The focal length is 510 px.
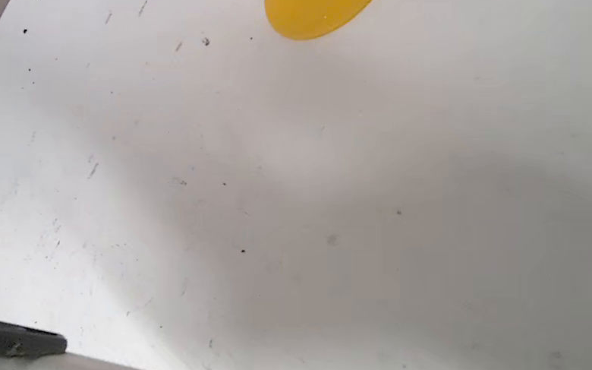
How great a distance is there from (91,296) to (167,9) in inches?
7.43

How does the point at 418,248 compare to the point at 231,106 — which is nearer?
the point at 418,248

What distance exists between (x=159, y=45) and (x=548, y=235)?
0.259 m

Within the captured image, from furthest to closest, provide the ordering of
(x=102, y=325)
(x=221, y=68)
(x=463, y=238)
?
(x=221, y=68) > (x=102, y=325) > (x=463, y=238)

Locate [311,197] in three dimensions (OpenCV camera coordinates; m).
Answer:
(0.006, 0.006, 0.239)

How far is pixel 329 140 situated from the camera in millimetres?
246

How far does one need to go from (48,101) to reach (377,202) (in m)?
0.303

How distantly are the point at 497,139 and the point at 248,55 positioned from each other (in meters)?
0.145

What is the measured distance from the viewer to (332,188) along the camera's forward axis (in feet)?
0.772

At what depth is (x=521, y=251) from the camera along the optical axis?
18.7 centimetres

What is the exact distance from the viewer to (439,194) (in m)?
0.209

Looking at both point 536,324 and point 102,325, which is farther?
point 102,325

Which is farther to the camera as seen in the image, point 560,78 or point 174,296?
point 174,296

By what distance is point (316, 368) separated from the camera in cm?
20.5

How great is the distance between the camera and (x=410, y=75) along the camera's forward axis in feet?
0.778

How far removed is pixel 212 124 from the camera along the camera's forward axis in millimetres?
291

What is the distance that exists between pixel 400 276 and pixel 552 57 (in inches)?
3.70

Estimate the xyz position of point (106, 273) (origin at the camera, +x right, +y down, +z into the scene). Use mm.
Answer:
(-114, 50, 292)

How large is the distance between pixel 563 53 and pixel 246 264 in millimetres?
149

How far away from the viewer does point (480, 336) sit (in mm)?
182

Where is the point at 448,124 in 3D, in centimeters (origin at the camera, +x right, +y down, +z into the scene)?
(5.9, -2.2, 21.9)

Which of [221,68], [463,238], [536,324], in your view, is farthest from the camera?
[221,68]

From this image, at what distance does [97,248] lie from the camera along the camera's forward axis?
304mm
